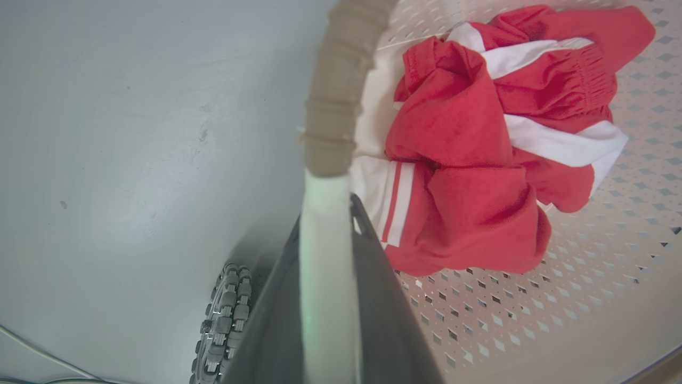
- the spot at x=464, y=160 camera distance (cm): 17
